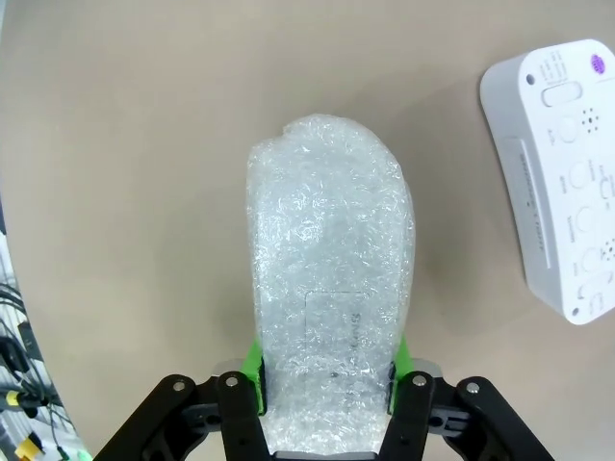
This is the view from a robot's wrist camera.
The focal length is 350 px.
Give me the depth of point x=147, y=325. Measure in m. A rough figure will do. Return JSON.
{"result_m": 0.21}

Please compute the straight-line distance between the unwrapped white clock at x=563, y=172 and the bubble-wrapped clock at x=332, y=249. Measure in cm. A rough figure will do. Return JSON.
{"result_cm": 11}

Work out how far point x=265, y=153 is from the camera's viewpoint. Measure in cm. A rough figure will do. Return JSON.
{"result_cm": 11}

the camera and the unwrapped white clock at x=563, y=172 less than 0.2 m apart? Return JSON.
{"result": true}

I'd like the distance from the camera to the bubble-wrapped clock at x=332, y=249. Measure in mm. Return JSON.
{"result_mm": 104}

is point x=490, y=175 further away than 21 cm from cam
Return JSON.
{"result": false}

